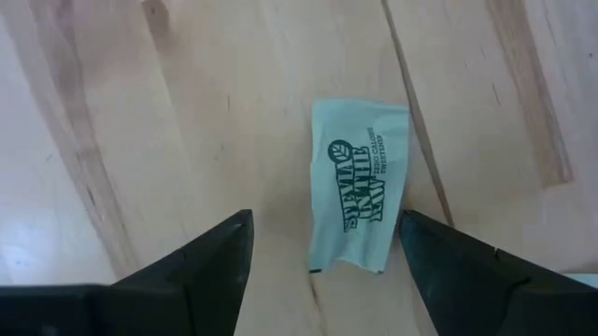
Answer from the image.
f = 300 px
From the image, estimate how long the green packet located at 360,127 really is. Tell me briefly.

Around 5.9 cm long.

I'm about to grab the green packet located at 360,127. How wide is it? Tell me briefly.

The green packet located at 360,127: about 3.2 cm.

